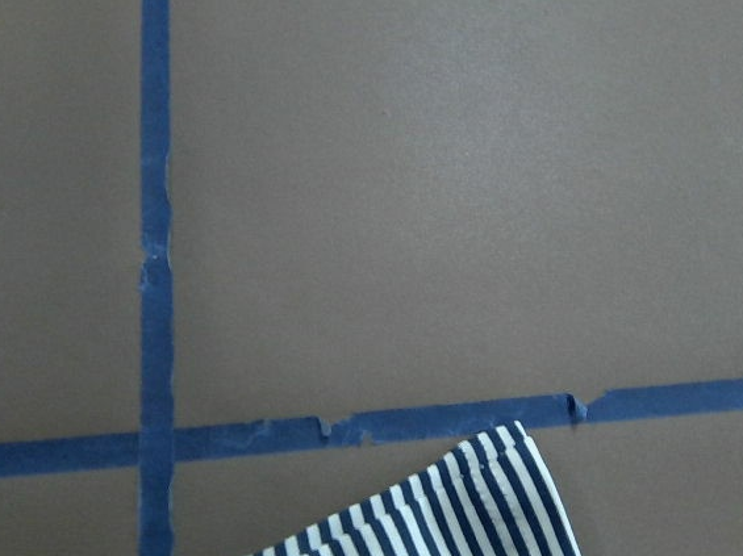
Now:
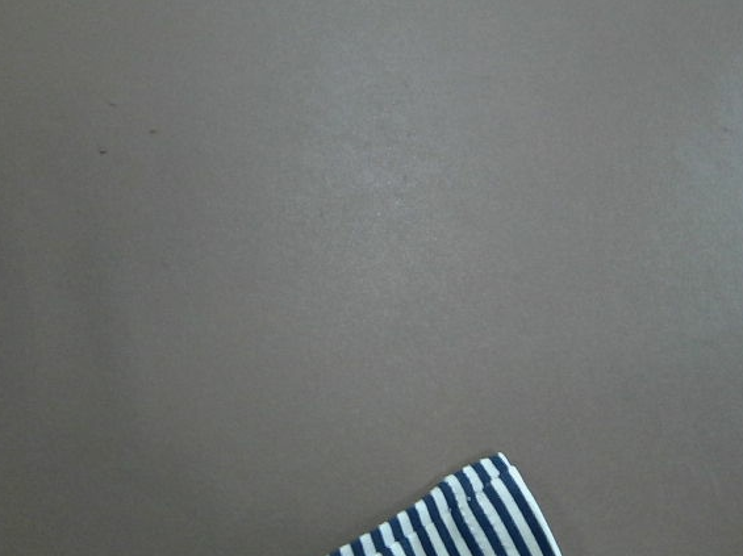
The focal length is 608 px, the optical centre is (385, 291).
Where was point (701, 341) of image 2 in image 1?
out of view
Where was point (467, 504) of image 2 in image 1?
moved
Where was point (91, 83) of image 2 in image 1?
out of view
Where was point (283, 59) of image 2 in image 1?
out of view
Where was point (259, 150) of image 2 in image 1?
out of view
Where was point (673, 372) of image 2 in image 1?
out of view
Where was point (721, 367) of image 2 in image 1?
out of view
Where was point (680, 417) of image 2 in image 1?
out of view
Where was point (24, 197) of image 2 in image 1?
out of view
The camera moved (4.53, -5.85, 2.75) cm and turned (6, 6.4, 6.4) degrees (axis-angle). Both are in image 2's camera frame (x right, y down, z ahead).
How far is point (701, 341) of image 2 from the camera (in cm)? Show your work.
Match in image 1: out of view, so can't triangulate
Depth ≈ 22.0 cm
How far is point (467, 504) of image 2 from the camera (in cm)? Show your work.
Match in image 1: it moved, so can't triangulate
Depth ≈ 18.7 cm
